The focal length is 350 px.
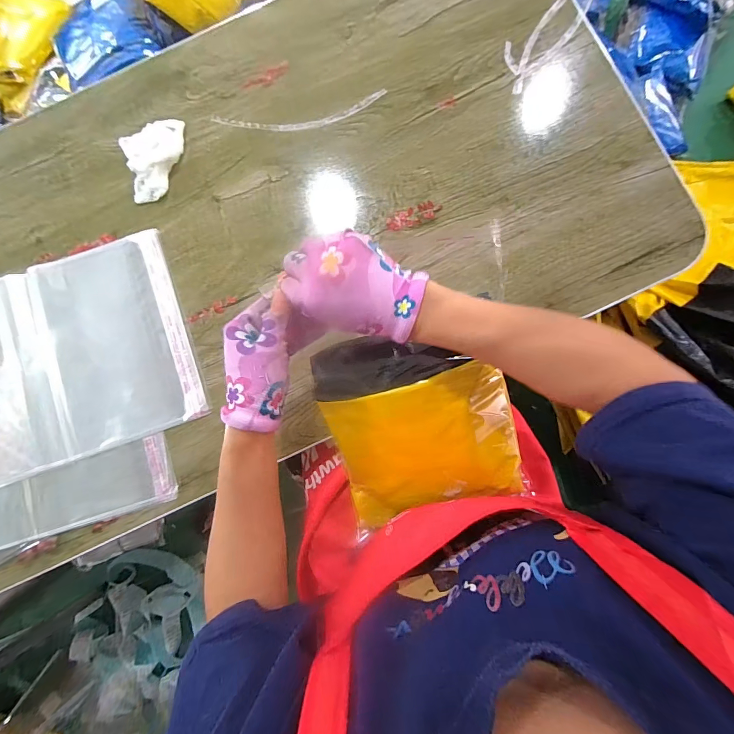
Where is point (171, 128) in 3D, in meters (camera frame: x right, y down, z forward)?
(-0.272, -0.331, 0.487)

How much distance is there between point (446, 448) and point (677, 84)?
1250 mm

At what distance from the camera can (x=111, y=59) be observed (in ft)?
2.24

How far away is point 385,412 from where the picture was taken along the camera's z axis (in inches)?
14.51

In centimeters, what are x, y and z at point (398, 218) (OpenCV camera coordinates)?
(4.1, -19.6, 46.5)

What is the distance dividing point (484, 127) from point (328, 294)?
0.39 meters

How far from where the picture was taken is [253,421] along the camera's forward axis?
0.987 feet

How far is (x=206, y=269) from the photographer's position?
0.47 meters

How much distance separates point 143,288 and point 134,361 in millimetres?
100

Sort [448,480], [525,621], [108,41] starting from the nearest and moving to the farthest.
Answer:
[525,621] < [448,480] < [108,41]

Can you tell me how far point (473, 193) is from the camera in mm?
467

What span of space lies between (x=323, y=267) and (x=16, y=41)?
1357mm

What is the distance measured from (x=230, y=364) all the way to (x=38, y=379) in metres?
0.36

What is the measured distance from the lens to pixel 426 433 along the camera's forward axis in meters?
0.38

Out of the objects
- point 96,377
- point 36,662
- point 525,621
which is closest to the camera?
point 525,621

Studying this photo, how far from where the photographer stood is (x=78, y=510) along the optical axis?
460mm

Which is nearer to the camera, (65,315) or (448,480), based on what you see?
(448,480)

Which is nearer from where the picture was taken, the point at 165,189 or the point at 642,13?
the point at 165,189

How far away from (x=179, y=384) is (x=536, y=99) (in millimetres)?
615

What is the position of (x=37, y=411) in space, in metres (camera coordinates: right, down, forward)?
(-0.435, 0.059, 0.464)

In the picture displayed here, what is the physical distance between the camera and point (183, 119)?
1.620 feet

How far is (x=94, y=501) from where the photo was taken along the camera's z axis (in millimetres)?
457

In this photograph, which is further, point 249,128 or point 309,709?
point 249,128
